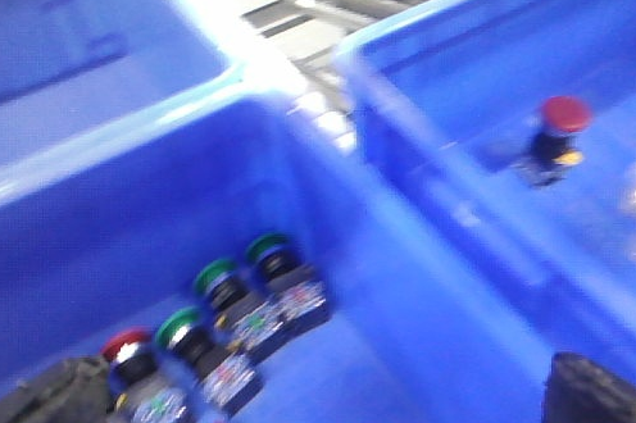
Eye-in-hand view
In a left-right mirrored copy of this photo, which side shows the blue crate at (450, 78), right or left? left
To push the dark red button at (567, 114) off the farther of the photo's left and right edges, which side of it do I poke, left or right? right
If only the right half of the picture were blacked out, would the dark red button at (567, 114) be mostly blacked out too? yes
